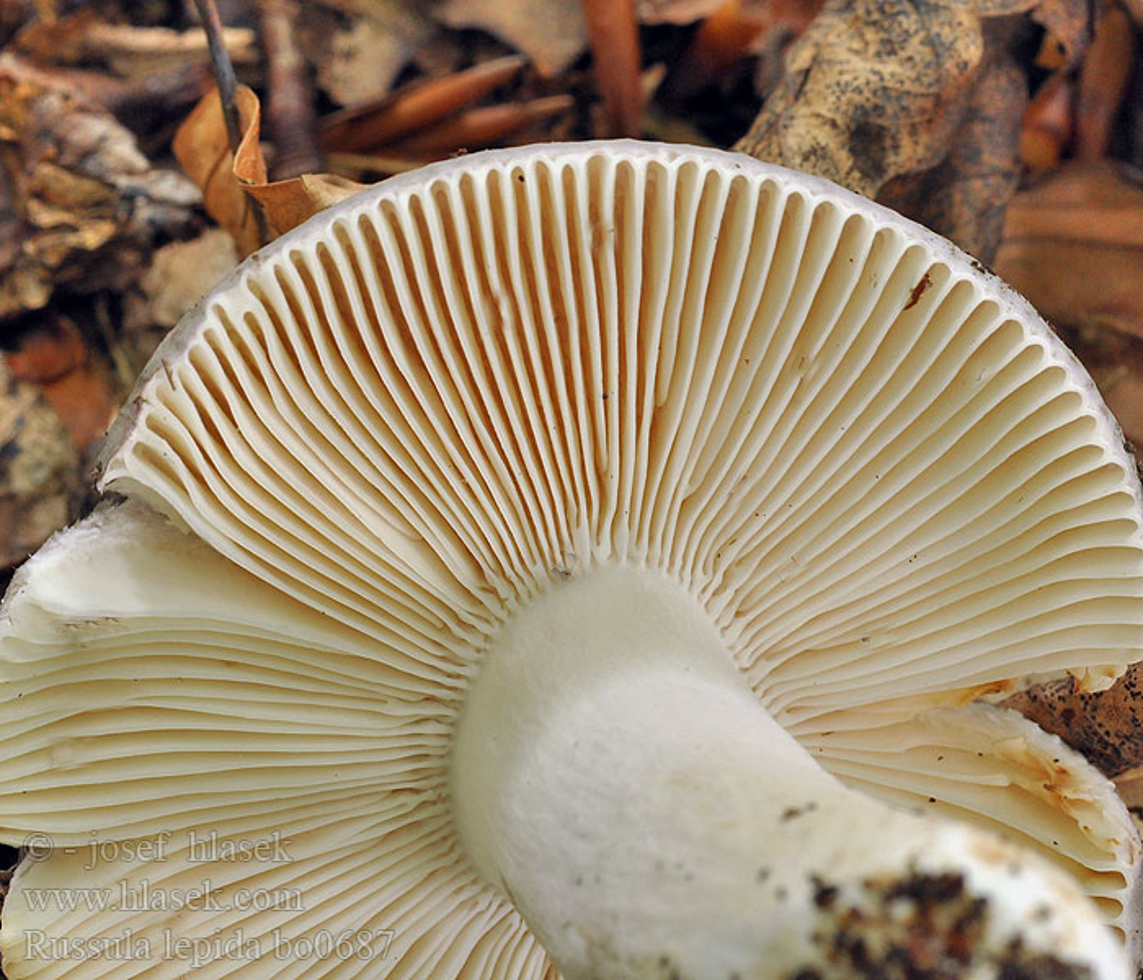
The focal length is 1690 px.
Which is the more distant of the surface at (342,613) and the surface at (102,338)? -> The surface at (102,338) is further.
depth of the pale dried leaf near (247,173)
Give it in centimeters. -> The depth is 13.3 centimetres.
distance from camera to the surface at (217,639), in centimeters? -> Roughly 11.6 centimetres.
Quick one: depth of the surface at (936,400), in centimeters? -> I'd estimate 11.7 centimetres.
